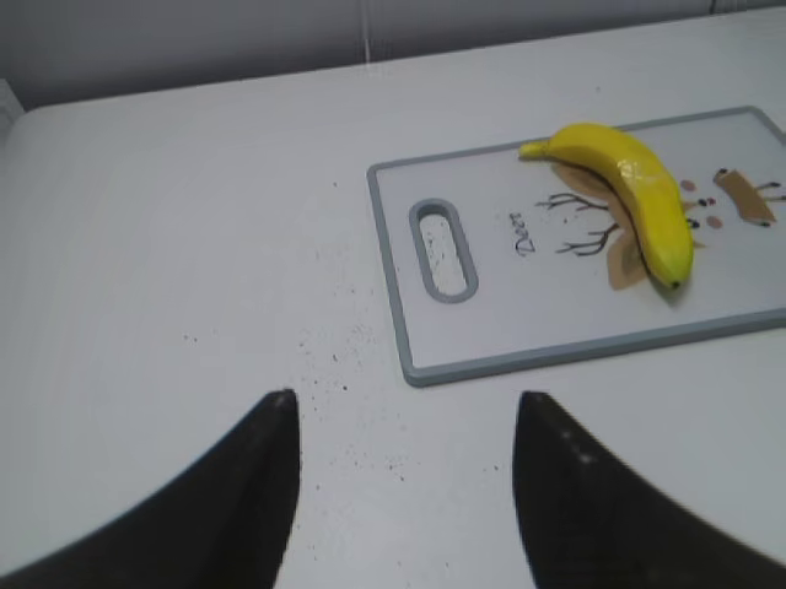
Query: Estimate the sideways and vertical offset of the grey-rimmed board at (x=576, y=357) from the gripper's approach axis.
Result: 11.6cm right, then 11.8cm down
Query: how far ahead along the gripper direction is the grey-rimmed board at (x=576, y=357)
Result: 25.7cm
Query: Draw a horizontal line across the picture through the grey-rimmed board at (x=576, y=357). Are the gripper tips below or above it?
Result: below
